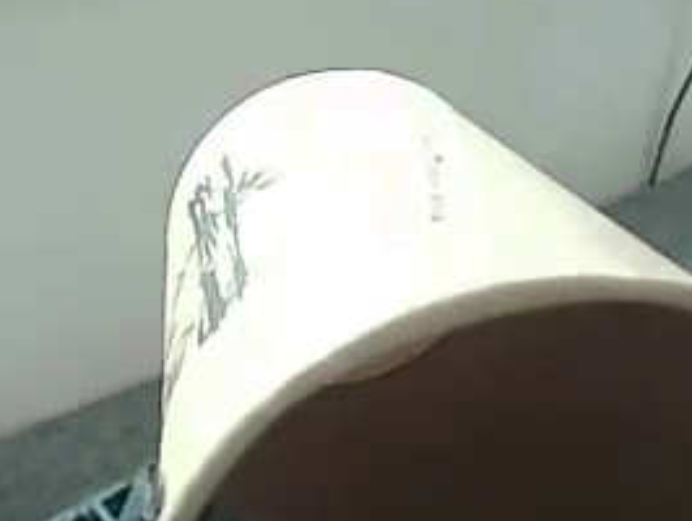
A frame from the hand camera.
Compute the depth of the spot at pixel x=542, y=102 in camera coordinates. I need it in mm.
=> 702
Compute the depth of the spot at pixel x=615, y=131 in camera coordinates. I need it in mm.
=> 756
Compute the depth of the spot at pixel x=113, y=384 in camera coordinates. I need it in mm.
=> 586
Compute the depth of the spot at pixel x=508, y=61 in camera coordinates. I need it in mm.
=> 671
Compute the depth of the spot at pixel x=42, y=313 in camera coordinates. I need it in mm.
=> 542
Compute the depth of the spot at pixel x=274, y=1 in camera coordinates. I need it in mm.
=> 554
